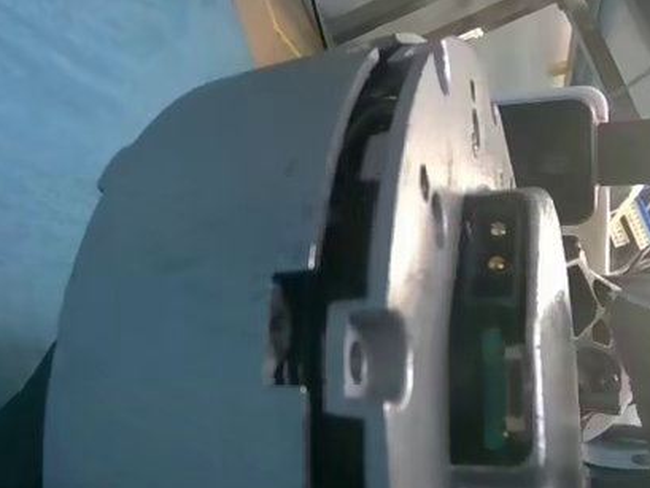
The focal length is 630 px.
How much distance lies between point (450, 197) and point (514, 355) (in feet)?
0.061

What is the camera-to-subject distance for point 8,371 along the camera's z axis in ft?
0.457

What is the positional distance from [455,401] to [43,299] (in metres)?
0.128

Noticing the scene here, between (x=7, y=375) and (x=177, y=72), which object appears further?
(x=177, y=72)

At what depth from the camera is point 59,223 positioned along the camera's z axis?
0.179 metres

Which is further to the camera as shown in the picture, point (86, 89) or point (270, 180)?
point (86, 89)

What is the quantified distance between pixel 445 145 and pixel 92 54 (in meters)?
0.207

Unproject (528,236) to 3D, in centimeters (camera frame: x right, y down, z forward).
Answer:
(2.3, -0.1, 7.1)

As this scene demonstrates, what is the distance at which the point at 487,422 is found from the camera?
0.064 metres

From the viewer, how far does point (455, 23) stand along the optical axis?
99.5 centimetres

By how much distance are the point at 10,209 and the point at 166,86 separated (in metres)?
0.150

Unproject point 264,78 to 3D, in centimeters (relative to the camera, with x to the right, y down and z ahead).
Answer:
(-0.6, -1.8, 6.9)

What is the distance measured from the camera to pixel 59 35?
0.222 m

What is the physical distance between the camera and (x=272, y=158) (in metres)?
0.062

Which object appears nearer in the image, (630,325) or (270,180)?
(270,180)

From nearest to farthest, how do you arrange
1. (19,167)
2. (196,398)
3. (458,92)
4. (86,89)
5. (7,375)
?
(196,398) < (458,92) < (7,375) < (19,167) < (86,89)

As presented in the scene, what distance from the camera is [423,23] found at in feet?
3.267

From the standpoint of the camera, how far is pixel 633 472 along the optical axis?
25.5cm

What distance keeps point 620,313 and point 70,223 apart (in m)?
0.151

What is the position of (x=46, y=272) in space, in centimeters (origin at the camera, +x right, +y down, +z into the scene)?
(-7.3, 0.8, 16.5)

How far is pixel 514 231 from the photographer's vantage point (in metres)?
0.072

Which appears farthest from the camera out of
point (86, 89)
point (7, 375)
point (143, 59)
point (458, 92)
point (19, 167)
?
point (143, 59)

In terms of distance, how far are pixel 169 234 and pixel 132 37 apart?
0.249m
